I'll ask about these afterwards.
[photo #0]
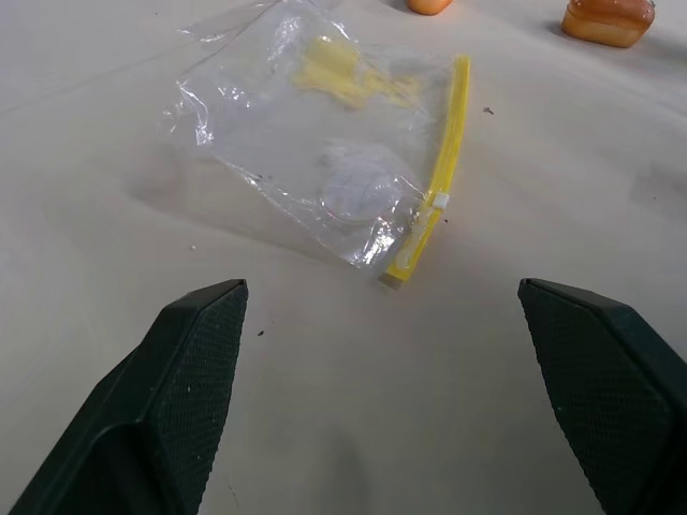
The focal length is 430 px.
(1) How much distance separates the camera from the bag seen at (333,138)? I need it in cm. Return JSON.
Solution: {"value_cm": 23.9}
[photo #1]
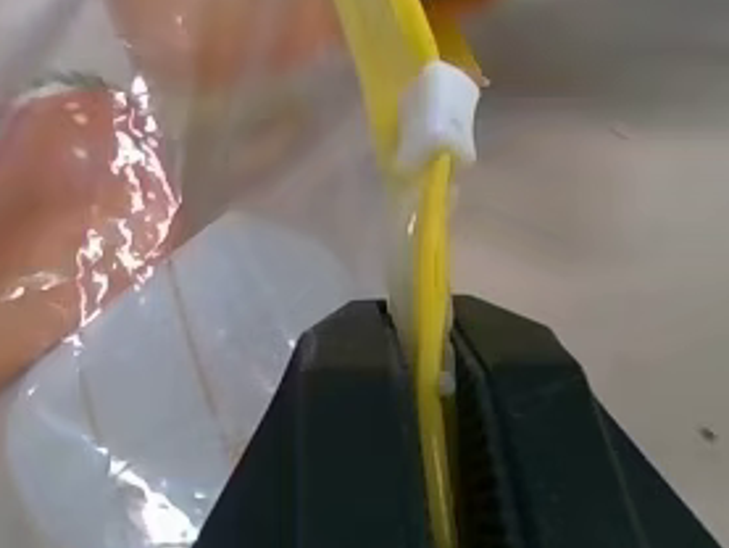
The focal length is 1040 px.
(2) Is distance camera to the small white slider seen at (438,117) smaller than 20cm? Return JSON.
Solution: {"value": true}
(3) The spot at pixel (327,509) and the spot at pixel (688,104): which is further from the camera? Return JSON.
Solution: {"value": "spot at pixel (688,104)"}
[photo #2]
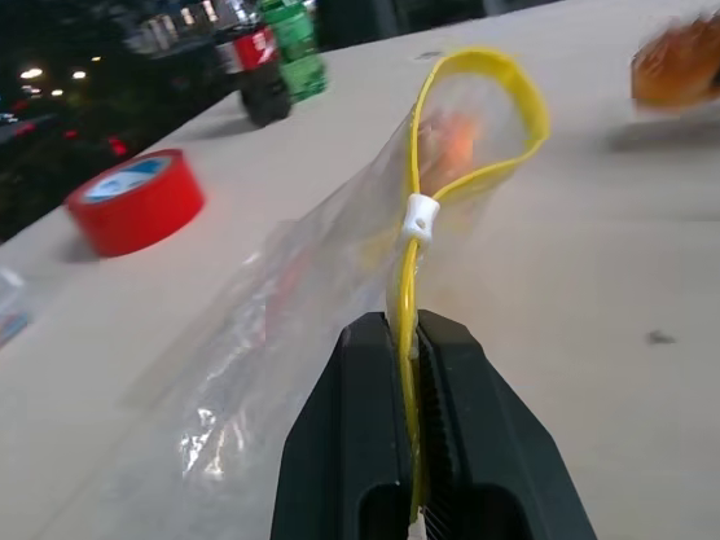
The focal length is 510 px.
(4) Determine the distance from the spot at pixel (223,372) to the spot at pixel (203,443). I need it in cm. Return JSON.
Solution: {"value_cm": 4.2}
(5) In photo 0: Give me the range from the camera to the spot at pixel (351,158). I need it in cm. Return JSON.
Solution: {"value_cm": 23.1}
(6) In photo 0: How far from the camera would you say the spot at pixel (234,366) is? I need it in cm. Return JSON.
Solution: {"value_cm": 9.2}
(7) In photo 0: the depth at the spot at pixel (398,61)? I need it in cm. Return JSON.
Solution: {"value_cm": 30.6}
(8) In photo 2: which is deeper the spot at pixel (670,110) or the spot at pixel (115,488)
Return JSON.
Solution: {"value": "spot at pixel (670,110)"}
